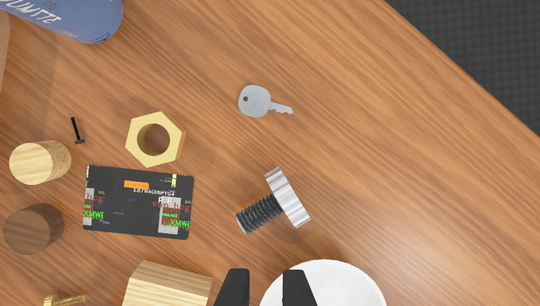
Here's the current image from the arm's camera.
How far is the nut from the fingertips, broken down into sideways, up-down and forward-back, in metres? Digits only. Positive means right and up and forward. (-0.098, +0.029, +0.175)
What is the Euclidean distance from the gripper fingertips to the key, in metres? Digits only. 0.200
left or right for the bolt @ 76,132 left
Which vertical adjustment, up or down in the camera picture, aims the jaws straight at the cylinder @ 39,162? up
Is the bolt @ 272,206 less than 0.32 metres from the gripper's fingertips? yes
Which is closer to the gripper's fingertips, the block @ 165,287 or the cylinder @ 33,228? block
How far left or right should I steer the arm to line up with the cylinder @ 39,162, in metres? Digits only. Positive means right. -0.166
